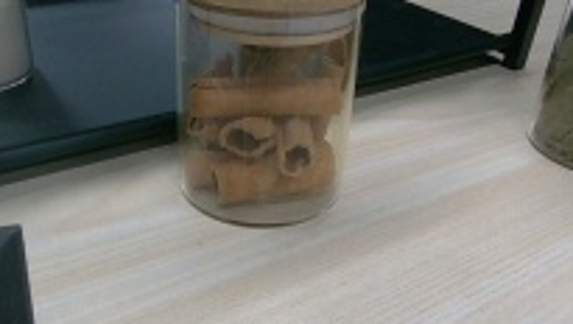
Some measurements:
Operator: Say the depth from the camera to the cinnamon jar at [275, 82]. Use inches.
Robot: 7.7 in
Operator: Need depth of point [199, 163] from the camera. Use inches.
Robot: 8.5 in
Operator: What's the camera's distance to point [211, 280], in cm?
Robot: 19.0 cm
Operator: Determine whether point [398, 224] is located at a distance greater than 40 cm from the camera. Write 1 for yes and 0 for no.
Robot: 0
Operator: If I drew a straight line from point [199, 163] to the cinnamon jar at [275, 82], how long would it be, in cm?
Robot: 4.3 cm
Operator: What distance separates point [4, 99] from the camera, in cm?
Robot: 27.5 cm
